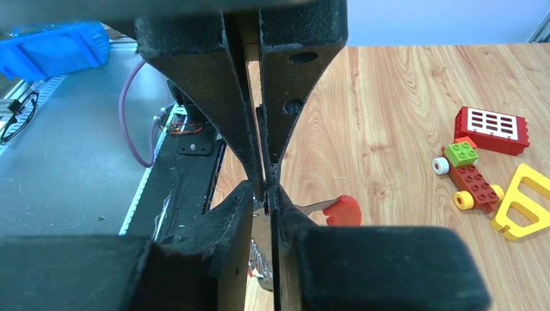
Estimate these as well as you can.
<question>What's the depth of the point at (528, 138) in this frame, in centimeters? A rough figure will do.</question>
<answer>The depth is 49 cm.</answer>
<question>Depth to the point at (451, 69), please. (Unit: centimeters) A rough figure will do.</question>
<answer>The depth is 61 cm.</answer>
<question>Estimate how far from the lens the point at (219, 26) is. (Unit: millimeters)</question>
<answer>That's 64 mm.</answer>
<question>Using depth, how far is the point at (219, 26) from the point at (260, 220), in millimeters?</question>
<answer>Somewhere around 135 mm.</answer>
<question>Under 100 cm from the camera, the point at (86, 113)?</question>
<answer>Yep.</answer>
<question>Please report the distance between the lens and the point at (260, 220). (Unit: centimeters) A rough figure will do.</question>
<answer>Depth: 18 cm.</answer>
